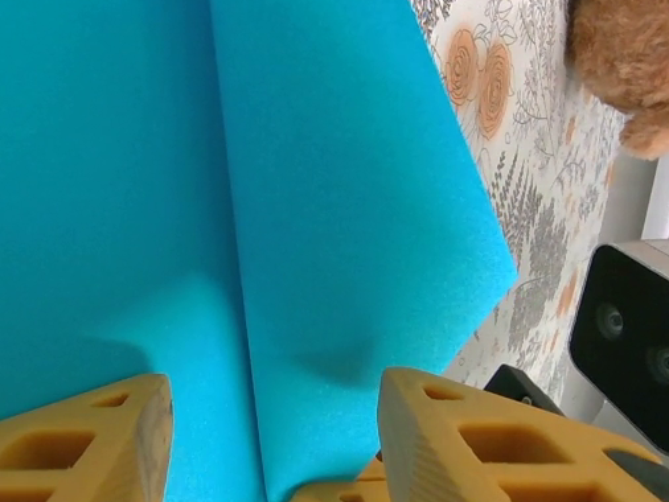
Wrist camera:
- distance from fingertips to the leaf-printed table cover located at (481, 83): 15.9 cm
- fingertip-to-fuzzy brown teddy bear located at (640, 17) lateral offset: 18.1 cm to the right
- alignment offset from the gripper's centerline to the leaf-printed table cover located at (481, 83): 8.2 cm to the right and 2.7 cm up
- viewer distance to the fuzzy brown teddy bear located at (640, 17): 25.3 cm
